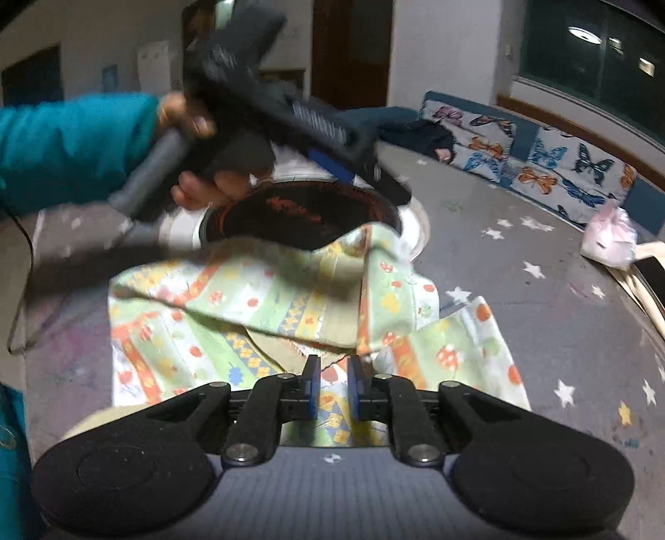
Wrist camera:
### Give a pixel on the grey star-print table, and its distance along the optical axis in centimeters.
(561, 341), 21.5 centimeters

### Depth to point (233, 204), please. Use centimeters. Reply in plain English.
The camera is 37.8 centimeters from point (233, 204).

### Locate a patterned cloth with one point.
(291, 299)

